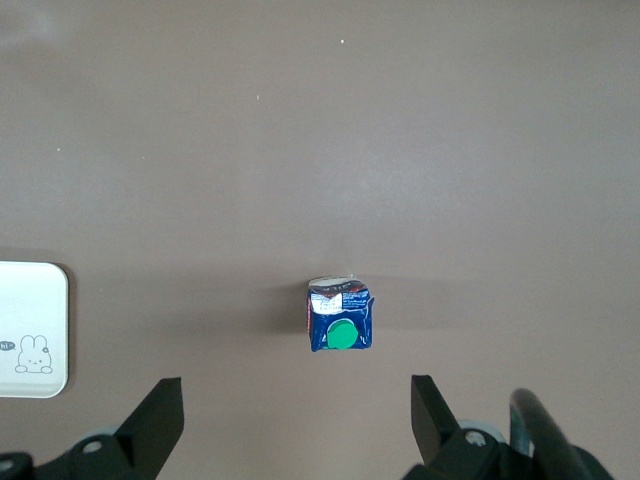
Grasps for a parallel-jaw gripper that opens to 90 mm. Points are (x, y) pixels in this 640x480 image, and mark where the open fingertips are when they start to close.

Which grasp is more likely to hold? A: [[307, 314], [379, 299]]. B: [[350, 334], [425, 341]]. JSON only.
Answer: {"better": "A", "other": "finger_hits_object"}

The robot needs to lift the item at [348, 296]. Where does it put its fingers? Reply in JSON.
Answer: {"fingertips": [[304, 316], [380, 316]]}

